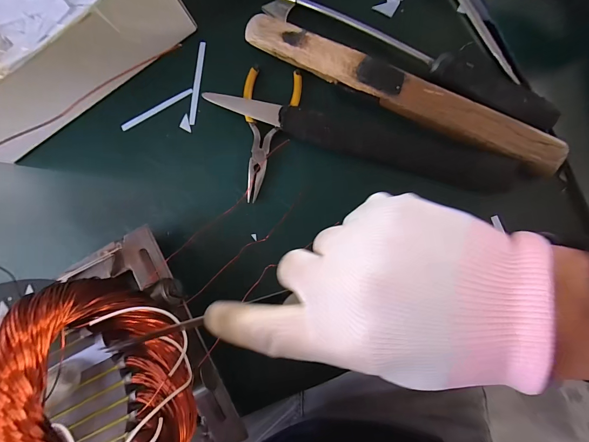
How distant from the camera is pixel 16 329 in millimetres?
128

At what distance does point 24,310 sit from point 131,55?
239 mm

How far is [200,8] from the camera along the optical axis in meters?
0.297

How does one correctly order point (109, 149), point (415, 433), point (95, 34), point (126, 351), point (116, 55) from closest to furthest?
1. point (126, 351)
2. point (95, 34)
3. point (116, 55)
4. point (109, 149)
5. point (415, 433)

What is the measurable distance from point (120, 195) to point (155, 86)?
114mm

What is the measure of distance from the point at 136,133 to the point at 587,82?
0.408 meters

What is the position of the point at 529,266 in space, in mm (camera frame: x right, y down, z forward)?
(98, 19, 126)

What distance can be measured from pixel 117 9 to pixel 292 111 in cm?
15.3

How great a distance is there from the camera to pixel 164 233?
0.291 metres

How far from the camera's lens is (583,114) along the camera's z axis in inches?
10.28

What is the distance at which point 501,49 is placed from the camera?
0.817ft

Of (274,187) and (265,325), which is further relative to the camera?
(274,187)

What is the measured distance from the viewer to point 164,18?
0.860 ft

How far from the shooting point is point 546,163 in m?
0.231

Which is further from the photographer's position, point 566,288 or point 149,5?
point 149,5

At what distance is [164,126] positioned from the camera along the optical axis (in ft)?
0.973

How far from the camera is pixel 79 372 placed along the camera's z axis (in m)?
0.202

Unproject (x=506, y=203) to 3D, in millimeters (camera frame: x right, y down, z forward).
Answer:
(173, -14, 247)

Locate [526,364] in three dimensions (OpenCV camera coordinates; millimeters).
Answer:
(91, 57, 119)

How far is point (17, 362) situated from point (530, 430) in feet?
4.555

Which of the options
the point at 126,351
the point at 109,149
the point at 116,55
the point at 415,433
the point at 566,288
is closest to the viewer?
the point at 566,288

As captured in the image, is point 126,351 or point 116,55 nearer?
point 126,351

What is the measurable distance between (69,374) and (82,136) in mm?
225
